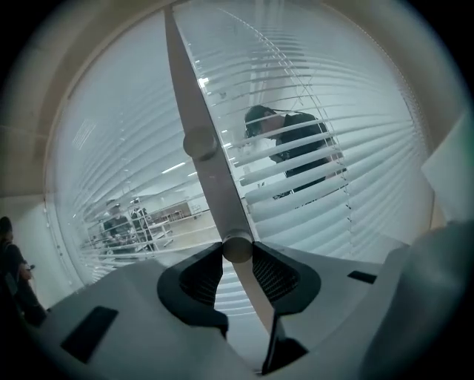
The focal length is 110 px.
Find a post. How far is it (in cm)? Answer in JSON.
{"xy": [189, 89], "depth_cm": 11.0}
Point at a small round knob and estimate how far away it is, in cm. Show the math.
Pixel: (237, 246)
Endpoints: (222, 246), (252, 246)
Size in pixels = 252 - 222 = 30 px
Actual size: about 2.6 cm
Depth = focal length * actual size / size in pixels = 110 * 2.6 / 30 = 9.5 cm
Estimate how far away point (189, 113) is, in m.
0.11
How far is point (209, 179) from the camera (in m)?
0.10
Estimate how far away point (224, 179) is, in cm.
10.4
